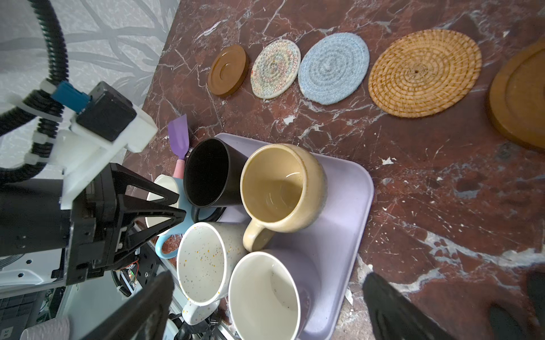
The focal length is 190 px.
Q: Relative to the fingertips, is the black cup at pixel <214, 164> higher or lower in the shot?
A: The black cup at pixel <214, 164> is higher in the shot.
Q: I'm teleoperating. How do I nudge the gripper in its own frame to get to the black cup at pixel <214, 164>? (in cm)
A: In the end effector's own frame, reaching the black cup at pixel <214, 164> takes a move of 8 cm to the left, 4 cm down and 21 cm forward.
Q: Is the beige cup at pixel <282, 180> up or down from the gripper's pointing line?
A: To aim directly at the beige cup at pixel <282, 180>, the end effector must shift, in its own frame, down.
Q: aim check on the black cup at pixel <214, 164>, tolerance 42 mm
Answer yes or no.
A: no
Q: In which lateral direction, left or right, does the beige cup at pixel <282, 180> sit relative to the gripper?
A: I'd say right.
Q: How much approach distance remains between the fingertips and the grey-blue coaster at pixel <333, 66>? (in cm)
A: About 27 cm.
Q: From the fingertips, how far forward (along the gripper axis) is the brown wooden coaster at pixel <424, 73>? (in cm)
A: About 19 cm, forward only.
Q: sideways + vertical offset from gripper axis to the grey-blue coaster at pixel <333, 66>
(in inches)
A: To center the grey-blue coaster at pixel <333, 66> on the tool axis, the gripper moves 4 in to the right and 4 in up.
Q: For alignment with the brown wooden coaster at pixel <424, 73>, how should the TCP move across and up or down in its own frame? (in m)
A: It's 0.19 m to the right and 0.08 m up.
